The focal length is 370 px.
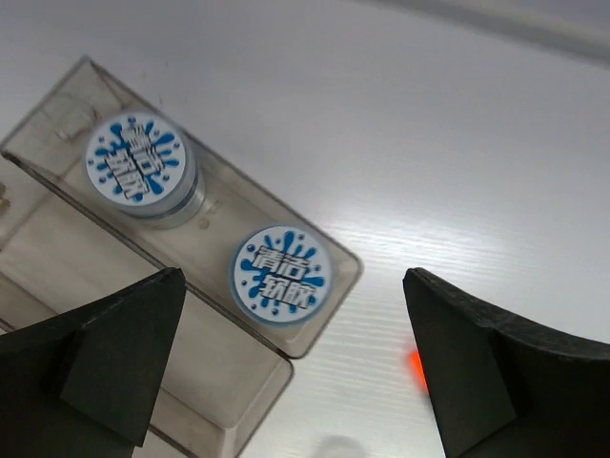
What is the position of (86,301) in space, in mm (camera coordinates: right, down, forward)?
(-166, 51, 277)

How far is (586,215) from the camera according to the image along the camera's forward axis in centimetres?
33.5

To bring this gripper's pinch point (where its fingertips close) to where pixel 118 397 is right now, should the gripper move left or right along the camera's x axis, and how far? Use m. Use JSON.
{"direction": "left", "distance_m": 0.046}

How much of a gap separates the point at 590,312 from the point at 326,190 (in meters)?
0.255

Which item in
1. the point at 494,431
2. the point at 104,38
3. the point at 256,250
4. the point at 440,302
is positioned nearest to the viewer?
the point at 494,431

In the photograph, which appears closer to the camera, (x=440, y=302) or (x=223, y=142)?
(x=440, y=302)

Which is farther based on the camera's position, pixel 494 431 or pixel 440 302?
pixel 440 302

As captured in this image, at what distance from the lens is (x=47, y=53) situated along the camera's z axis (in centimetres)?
29.8

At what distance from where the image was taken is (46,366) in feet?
0.244

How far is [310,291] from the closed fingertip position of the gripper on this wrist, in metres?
0.078

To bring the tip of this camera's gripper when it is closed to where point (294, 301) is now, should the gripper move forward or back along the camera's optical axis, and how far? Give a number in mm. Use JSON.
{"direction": "forward", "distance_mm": 74}

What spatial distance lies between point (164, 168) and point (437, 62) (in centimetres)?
26.1

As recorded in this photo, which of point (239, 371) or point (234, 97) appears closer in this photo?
point (239, 371)

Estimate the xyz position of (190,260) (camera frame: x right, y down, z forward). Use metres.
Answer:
(-0.091, 0.020, 0.290)

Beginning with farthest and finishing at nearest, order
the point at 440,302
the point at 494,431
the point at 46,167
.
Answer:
the point at 46,167 → the point at 440,302 → the point at 494,431

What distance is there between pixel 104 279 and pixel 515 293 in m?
0.334

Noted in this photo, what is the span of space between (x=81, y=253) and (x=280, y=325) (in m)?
0.171

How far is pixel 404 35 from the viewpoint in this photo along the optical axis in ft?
1.107

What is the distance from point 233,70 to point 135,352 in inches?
10.55

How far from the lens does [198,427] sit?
10.86 inches

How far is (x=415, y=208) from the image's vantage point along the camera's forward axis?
317mm

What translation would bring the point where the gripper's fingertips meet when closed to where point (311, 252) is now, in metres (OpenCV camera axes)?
(0.008, -0.005, 0.079)

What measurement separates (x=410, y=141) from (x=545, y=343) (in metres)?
0.276

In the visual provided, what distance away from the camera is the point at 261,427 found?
281mm

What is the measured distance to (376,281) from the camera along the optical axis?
0.305 m

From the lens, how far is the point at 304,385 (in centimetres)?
28.9

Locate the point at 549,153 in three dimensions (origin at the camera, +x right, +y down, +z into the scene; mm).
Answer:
(222, -75, 338)
